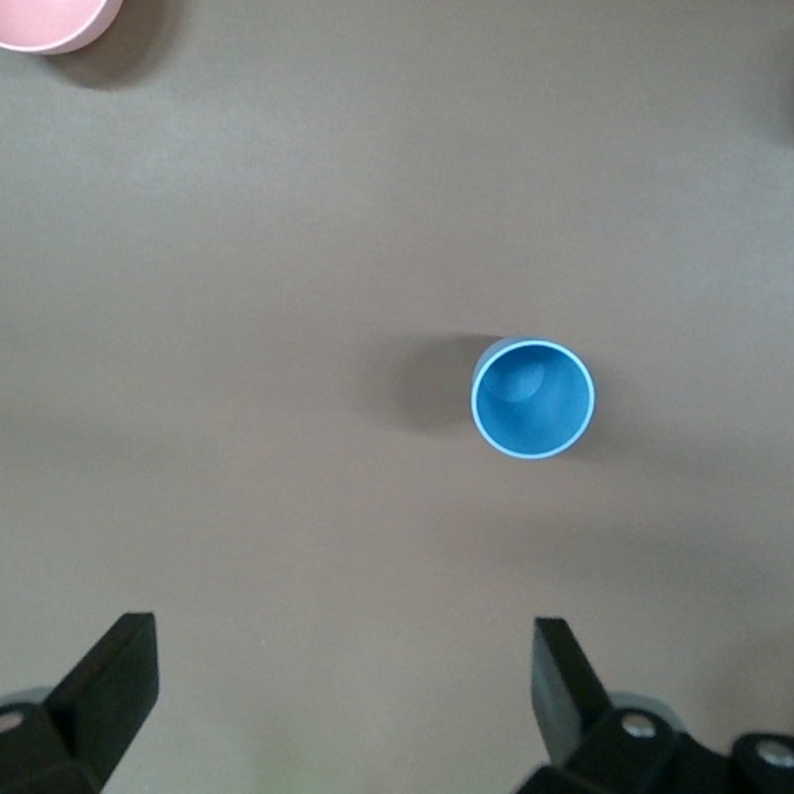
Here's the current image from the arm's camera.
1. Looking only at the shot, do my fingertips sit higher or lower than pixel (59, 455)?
lower
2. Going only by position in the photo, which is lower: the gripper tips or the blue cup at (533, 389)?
the gripper tips
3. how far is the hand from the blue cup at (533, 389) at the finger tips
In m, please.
0.376 meters
